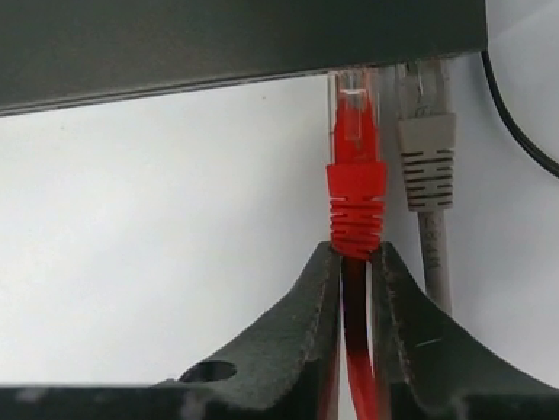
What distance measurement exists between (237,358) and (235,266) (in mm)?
69

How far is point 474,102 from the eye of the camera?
14.5cm

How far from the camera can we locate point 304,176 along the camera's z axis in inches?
5.84

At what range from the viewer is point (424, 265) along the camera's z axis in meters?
0.14

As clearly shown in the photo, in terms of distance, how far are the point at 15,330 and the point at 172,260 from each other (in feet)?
0.15

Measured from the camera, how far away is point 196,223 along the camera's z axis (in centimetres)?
15.1

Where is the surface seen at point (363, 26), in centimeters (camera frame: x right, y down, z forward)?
(1.8, -3.8, 12.1)

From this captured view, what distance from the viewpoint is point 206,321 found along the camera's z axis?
0.501 feet

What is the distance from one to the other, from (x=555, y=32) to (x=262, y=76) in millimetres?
79

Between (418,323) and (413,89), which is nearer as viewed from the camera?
(418,323)

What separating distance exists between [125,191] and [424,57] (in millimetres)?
81

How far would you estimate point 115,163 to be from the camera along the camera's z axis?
0.495 ft

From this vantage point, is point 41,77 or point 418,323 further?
point 41,77

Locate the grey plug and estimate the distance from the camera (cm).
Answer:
[426,147], 13.3 cm

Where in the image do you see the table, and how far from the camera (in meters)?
[102, 241], 0.153 meters

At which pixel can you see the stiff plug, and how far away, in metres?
[356, 183], 0.131 metres

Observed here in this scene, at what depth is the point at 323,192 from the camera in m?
0.15

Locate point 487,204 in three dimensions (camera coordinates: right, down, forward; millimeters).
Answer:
(55, -2, 147)

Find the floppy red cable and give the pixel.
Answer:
(360,409)

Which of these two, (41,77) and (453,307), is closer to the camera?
(41,77)

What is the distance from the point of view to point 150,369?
15.5 cm
